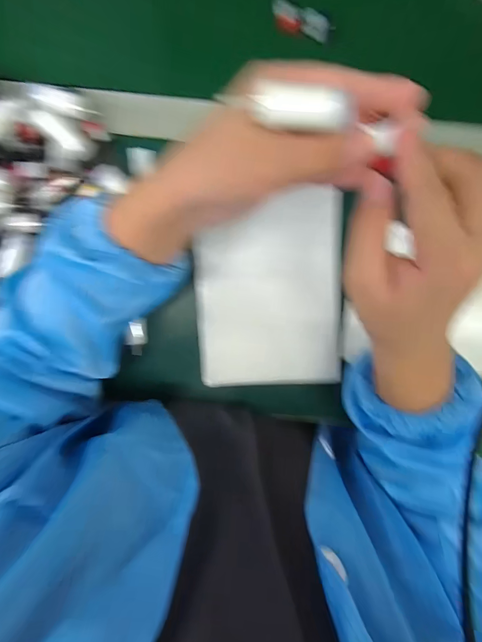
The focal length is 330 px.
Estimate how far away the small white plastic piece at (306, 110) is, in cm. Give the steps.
Edge pixels: (246, 102), (353, 112)
Actual size ≈ 5.8 cm
Apparent size = √((353 - 246)² + (112 - 102)²) = 107 px
Depth = focal length × actual size / apparent size = 330 × 5.8 / 107 = 17.9 cm
